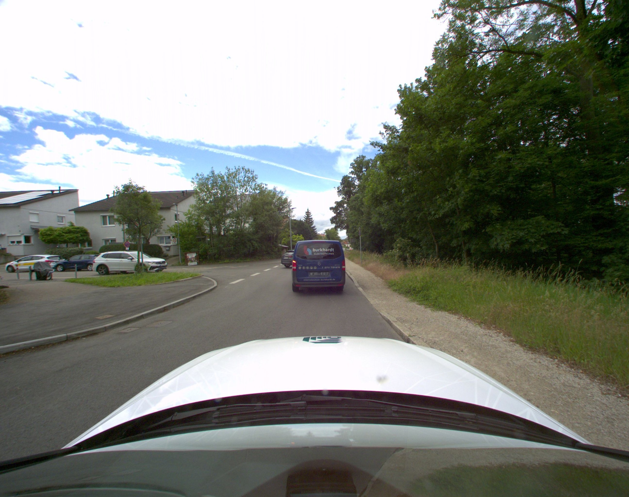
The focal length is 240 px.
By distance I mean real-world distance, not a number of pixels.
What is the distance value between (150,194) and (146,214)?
1.23 metres

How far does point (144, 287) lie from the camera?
9596 mm

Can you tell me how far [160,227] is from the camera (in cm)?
2776

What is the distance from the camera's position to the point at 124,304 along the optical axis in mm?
6417

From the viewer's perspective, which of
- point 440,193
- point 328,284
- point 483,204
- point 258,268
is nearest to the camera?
point 328,284

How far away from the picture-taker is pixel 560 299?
13.4 ft

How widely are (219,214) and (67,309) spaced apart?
1809 centimetres

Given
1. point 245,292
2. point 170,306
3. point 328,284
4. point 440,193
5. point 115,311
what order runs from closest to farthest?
point 115,311 → point 170,306 → point 328,284 → point 245,292 → point 440,193

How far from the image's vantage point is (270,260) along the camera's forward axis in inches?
1109

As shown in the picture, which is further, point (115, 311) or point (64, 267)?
point (64, 267)

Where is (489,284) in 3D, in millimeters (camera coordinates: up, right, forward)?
(-947, 4353, 5992)

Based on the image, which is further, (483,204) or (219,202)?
(219,202)

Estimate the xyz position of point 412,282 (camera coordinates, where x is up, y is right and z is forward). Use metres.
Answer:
(-1.10, 2.95, 7.42)

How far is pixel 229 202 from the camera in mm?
24948

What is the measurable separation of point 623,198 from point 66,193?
5168cm

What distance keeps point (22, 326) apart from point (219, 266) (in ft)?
59.5

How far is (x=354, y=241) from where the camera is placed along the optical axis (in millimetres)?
41977

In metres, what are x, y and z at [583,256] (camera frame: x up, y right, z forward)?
(-0.32, 9.22, 8.22)

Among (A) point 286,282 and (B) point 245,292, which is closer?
(B) point 245,292

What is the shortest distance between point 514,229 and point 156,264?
68.1 ft

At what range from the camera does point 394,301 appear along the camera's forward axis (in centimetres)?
645

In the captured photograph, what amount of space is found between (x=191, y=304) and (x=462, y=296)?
23.3 feet

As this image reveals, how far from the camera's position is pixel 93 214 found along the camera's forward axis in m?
27.5
